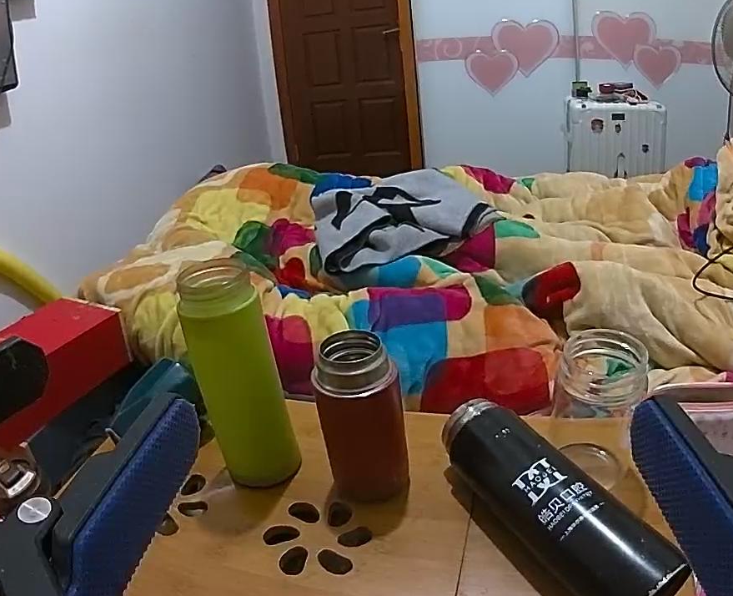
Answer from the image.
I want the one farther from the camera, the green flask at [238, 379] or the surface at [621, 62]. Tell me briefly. The surface at [621, 62] sits farther back.
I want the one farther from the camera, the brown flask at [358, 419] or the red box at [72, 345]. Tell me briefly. The red box sits farther back.
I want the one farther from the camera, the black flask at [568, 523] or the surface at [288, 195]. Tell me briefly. The surface at [288, 195] sits farther back.
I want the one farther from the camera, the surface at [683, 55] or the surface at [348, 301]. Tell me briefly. The surface at [683, 55] sits farther back.
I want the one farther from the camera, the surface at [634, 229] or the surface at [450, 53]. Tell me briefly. The surface at [450, 53] sits farther back.
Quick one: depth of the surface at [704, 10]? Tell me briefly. Roughly 62.7 inches.
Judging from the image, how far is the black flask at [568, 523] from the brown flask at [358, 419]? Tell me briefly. It comes to 6.0 inches.
